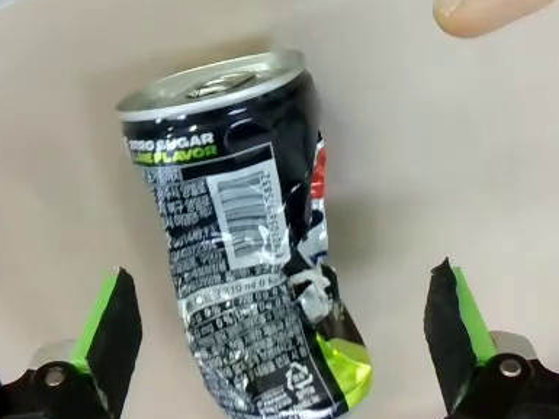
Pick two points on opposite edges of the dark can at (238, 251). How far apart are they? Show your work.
Real size ~ 4.4 cm
Opposite edges: (170, 268), (326, 231)
Size in pixels = sqrt((326 - 170)**2 + (268 - 231)**2) = 160 px
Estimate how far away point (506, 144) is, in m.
0.171
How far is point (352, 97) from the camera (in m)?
0.164
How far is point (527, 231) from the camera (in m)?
0.182
